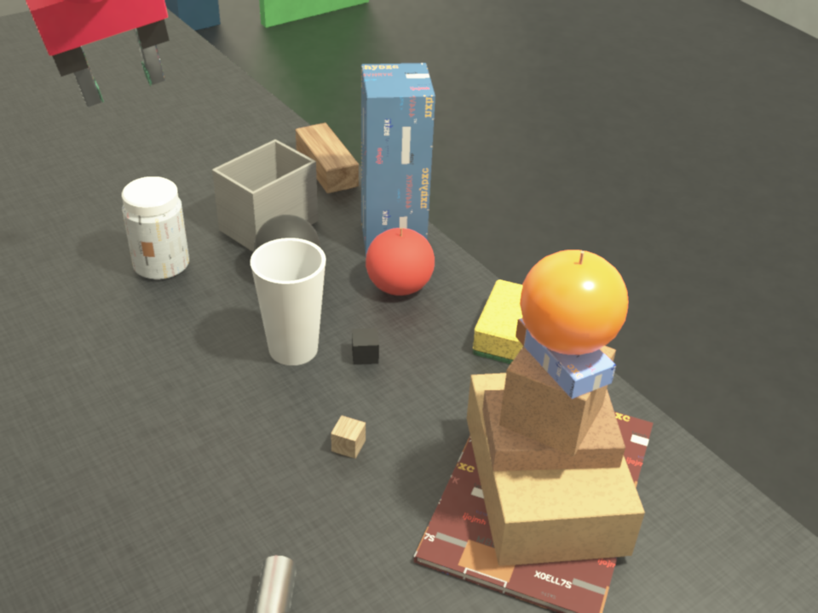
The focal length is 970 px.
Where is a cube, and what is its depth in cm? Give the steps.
Position in the image: (348, 437)
Edges: (343, 453), (353, 420)
Apparent size = √((353 − 343)² + (453 − 420)²) = 34 px
Real size ≈ 3.1 cm
Depth = focal length × real size ÷ apparent size = 970 × 3.1 ÷ 34 = 88.4 cm
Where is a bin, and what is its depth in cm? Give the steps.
Position in the image: (268, 200)
Edges: (217, 217), (315, 171)
Apparent size = √((315 − 217)² + (217 − 171)²) = 108 px
Real size ≈ 12.4 cm
Depth = focal length × real size ÷ apparent size = 970 × 12.4 ÷ 108 = 111.4 cm
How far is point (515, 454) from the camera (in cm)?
76.1
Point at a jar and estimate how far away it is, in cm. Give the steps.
Position in the image: (155, 227)
Edges: (147, 177), (162, 279)
Apparent size = √((162 − 147)² + (279 − 177)²) = 103 px
Real size ≈ 10.9 cm
Depth = focal length × real size ÷ apparent size = 970 × 10.9 ÷ 103 = 102.7 cm
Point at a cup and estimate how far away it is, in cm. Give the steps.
Position in the image: (290, 299)
Edges: (288, 238), (288, 364)
Apparent size = 364 − 238 = 126 px
Real size ≈ 12.4 cm
Depth = focal length × real size ÷ apparent size = 970 × 12.4 ÷ 126 = 95.5 cm
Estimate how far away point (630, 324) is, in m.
2.427
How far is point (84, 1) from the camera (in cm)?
72.4
